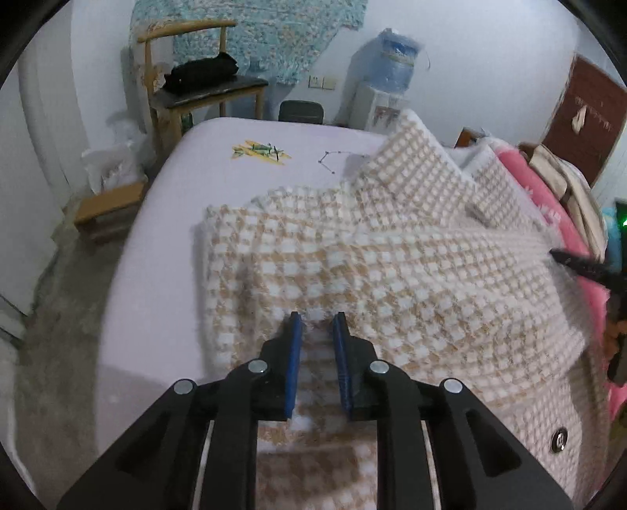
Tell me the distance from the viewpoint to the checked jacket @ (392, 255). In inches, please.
Approximately 6 in.
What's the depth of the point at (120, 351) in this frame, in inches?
Approximately 4 in.
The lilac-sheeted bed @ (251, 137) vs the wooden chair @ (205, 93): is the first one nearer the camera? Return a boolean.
True
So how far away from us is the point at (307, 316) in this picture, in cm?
Approximately 13 cm.
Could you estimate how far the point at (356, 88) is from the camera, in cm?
Approximately 123 cm.
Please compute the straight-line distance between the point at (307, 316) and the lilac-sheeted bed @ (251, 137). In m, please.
Approximately 0.24 m.
